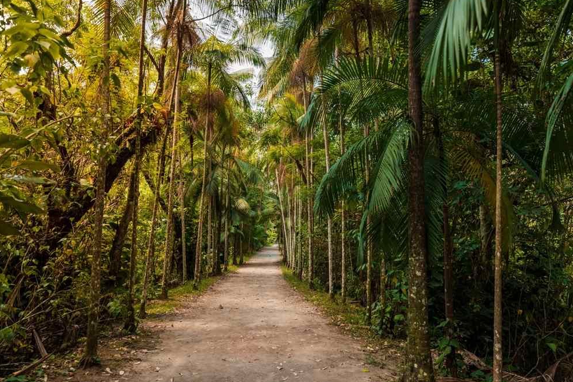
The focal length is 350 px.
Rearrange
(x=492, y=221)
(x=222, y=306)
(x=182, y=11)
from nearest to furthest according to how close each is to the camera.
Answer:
(x=492, y=221)
(x=182, y=11)
(x=222, y=306)

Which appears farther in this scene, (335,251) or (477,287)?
(335,251)

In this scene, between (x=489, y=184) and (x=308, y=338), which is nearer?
(x=489, y=184)

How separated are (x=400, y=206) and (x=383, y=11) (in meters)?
4.93

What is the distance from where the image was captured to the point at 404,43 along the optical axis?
5909 mm

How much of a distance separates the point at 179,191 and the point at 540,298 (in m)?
14.7

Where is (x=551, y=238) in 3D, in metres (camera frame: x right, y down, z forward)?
(4.20, 0.76, 5.55)

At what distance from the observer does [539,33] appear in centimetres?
553

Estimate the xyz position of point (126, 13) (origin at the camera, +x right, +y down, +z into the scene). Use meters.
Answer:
(-3.27, -3.62, 7.11)

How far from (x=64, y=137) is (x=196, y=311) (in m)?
6.18

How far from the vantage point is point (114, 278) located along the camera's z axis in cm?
733

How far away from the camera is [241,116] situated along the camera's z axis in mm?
18952

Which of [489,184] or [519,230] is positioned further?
[519,230]

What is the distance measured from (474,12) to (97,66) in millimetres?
3909

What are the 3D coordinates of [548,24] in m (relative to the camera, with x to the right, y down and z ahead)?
(3.92, -2.50, 5.24)

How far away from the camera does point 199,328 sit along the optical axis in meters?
7.80

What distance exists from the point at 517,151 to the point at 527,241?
186cm

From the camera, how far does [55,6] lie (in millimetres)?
5989

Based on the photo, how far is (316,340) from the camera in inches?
275

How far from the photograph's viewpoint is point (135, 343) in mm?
6414

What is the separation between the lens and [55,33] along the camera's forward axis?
5.23ft

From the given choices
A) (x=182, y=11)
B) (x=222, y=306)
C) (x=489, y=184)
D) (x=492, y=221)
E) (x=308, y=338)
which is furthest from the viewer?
(x=222, y=306)

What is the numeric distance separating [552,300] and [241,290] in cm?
1112
